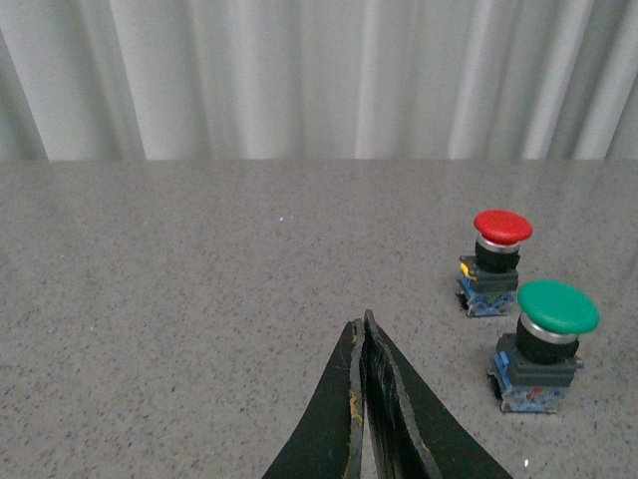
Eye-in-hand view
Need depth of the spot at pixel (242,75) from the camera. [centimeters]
Roughly 53.6 centimeters
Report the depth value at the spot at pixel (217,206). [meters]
Roughly 0.477 meters
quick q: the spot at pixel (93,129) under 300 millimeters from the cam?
No
